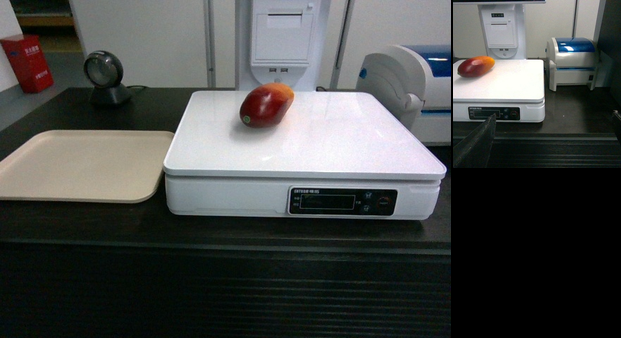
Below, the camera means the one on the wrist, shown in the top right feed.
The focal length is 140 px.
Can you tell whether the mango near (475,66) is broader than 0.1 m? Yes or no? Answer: No
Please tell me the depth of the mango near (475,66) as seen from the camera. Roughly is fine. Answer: Around 0.41 m
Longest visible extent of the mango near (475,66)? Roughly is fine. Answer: Around 0.11 m
